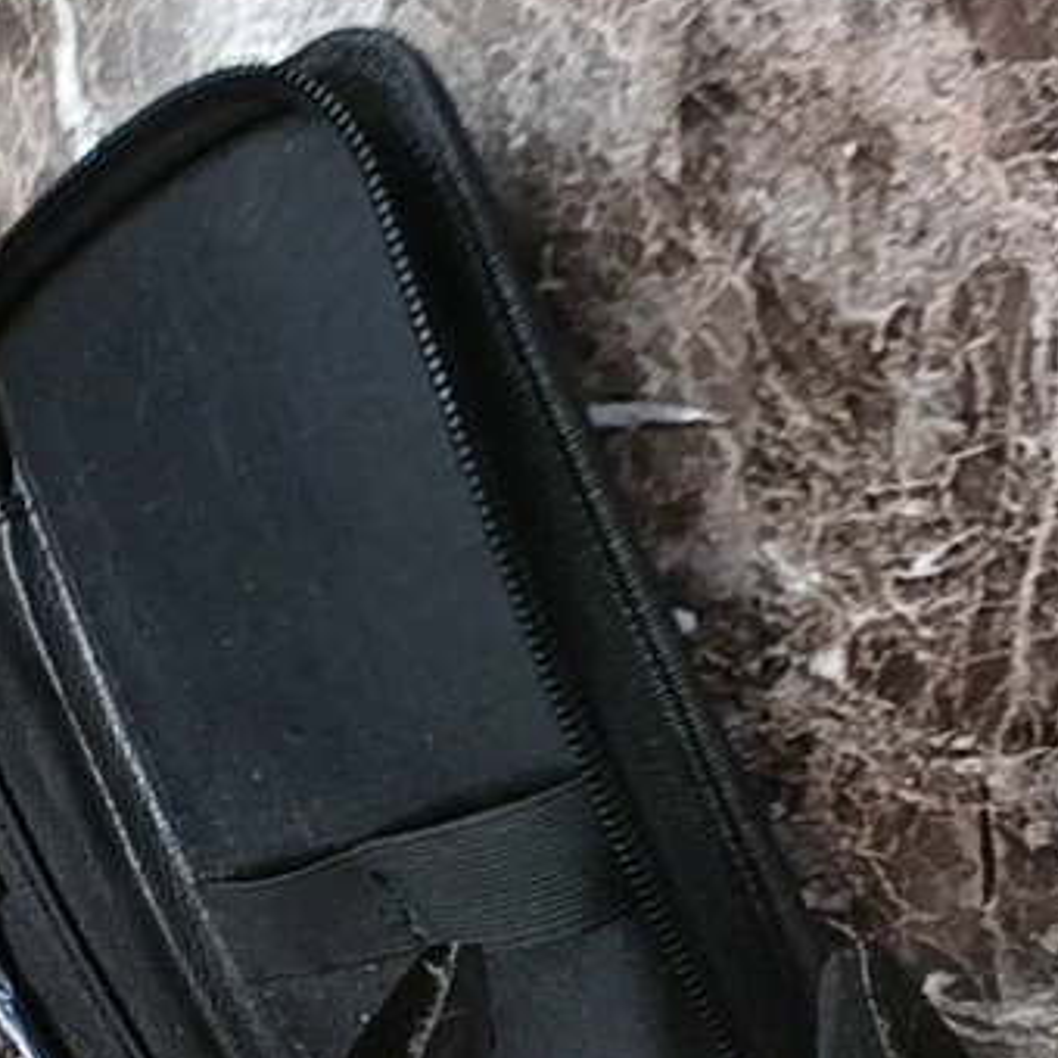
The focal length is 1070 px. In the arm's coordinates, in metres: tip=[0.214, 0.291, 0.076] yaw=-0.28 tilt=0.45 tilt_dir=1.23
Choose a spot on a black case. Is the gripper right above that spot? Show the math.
Black case: pixel (262, 558)
Where the gripper would land: (645, 791)
Offset right in the image ≈ -0.052 m
Offset up in the image ≈ 0.038 m
Image right, in the arm's axes = (cos(yaw), sin(yaw)) = (cos(-0.28), sin(-0.28)) = (0.961, -0.276)
Image up, in the arm's axes = (-sin(yaw), cos(yaw)) = (0.276, 0.961)
Move = offset right * image right + offset up * image up = -0.052 * (0.961, -0.276) + 0.038 * (0.276, 0.961) = (-0.039, 0.051) m
New position = tip + move = (0.214, 0.291) + (-0.039, 0.051) = (0.175, 0.342) m
Distance to move = sqrt((-0.039)^2 + 0.051^2) = 0.064 m
Lined up (within 0.02 m)? 0.064 >= 0.02, so no
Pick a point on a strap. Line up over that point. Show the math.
Strap: pixel (511, 888)
Where the gripper would land: (645, 791)
Offset right in the image ≈ -0.018 m
Offset up in the image ≈ -0.004 m
Image right, in the arm's axes = (cos(yaw), sin(yaw)) = (cos(-0.28), sin(-0.28)) = (0.961, -0.276)
Image up, in the arm's axes = (-sin(yaw), cos(yaw)) = (0.276, 0.961)
Move = offset right * image right + offset up * image up = -0.018 * (0.961, -0.276) + (-0.004) * (0.276, 0.961) = (-0.018, 0.001) m
New position = tip + move = (0.214, 0.291) + (-0.018, 0.001) = (0.196, 0.292) m
Distance to move = sqrt((-0.018)^2 + 0.001^2) = 0.018 m
Lined up before moving (within 0.02 m)? 0.018 < 0.02, so yes
